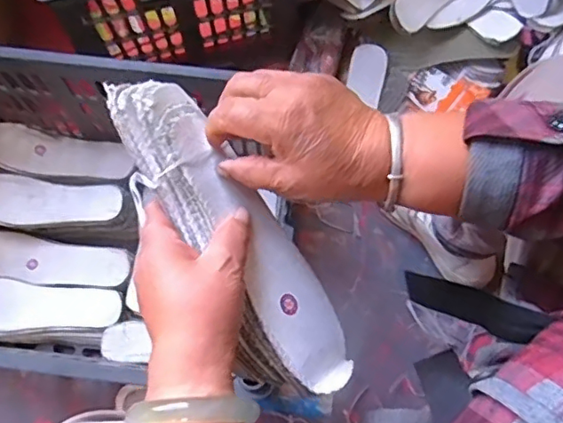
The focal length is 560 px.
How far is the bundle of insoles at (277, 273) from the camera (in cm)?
38.1
